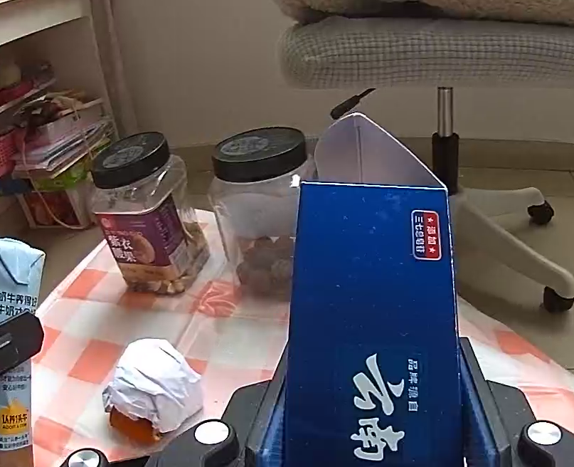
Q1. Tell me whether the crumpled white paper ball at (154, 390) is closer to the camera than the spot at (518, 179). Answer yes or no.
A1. yes

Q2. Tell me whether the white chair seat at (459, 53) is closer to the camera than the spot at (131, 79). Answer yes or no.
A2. yes

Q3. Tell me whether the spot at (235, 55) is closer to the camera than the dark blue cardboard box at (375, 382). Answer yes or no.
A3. no

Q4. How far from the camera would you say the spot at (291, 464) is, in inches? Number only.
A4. 3.4

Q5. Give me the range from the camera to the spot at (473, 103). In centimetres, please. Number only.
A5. 113.4

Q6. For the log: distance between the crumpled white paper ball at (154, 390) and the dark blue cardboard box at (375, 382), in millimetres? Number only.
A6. 267

